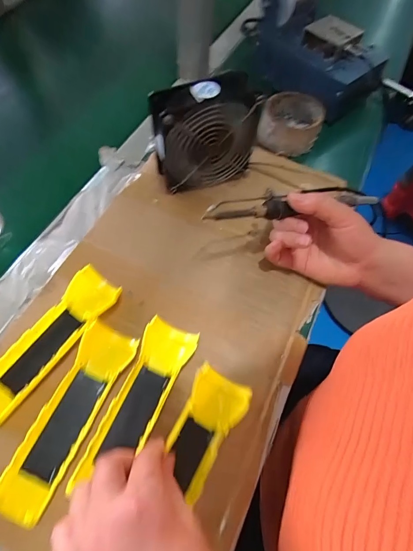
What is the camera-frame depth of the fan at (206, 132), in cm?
41.9
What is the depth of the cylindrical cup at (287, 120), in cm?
50.4
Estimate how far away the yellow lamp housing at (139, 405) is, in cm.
31.2
